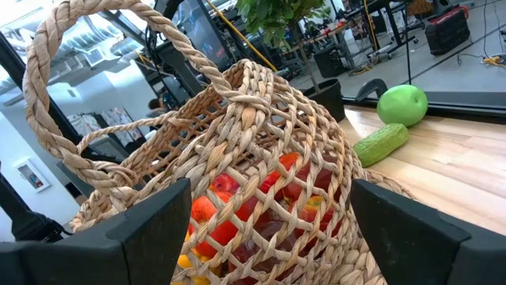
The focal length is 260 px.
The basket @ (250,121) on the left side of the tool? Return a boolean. true
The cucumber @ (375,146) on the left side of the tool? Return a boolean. false
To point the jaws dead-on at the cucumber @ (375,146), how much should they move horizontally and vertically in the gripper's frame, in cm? 20.2 cm right, 10.2 cm down
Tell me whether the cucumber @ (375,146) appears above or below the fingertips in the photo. above
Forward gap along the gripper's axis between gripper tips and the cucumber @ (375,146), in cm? approx. 31.1 cm
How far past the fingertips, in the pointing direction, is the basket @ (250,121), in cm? approx. 8.9 cm
